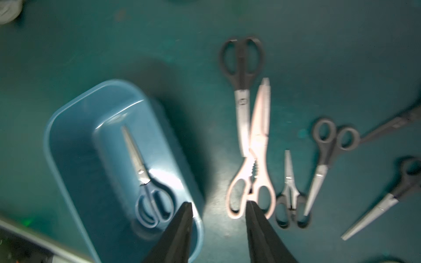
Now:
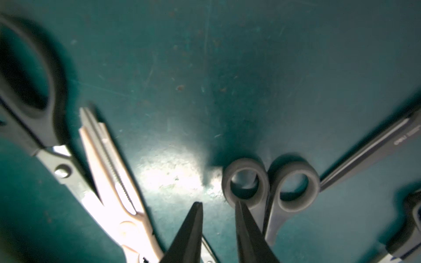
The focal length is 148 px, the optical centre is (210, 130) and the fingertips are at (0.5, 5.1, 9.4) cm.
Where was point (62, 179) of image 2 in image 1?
[240, 105]
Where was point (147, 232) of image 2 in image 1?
[265, 144]
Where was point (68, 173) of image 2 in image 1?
[244, 103]
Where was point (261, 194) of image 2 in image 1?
[331, 136]
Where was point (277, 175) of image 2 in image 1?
[340, 128]
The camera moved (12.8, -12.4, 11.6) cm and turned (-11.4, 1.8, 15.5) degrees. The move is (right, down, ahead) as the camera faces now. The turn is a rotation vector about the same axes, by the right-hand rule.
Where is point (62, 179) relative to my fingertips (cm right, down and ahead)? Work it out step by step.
Match in image 1: (240, 105)
Lens distortion: small
Without the rotation = (240, 105) rotated by (11.4, -1.8, -15.5) degrees = (225, 67)
Shift in x = 225 - 62 = 163 px
Pixels from centre = 225 - 210 = 15 px
Depth = (focal length × move right - pixels from centre × move ahead) / shift = (148 × 12.8 - 15 × 11.6) / 163 = (1894.4 - 174) / 163 = 1720.4 / 163 = 10.6 cm
Right of the camera ≈ -10.6 cm
Down from the camera ≈ 3.3 cm
From the fingertips = (right, down, depth) - fingertips = (-10.6, 3.3, 10.6) - (0.5, 5.1, 9.4) = (-11.1, -1.8, 1.2) cm
Is that point where the fingertips would close? no
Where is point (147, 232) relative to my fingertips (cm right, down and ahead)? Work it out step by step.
Match in image 1: (265, 144)
Lens distortion: small
Without the rotation = (265, 144) rotated by (11.4, -1.8, -15.5) degrees = (258, 100)
Shift in y = 100 - 232 = -132 px
Pixels from centre = 100 - 130 = -30 px
Depth = (focal length × move down - pixels from centre × move ahead) / shift = (148 × (-12.4) - (-30) × 11.6) / (-132) = (-1835.2 - (-348)) / (-132) = -1487.2 / (-132) = 11.3 cm
Right of the camera ≈ -4.9 cm
Down from the camera ≈ 7.3 cm
From the fingertips = (right, down, depth) - fingertips = (-4.9, 7.3, 11.3) - (0.5, 5.1, 9.4) = (-5.4, 2.2, 1.9) cm
Is that point where the fingertips would close? no
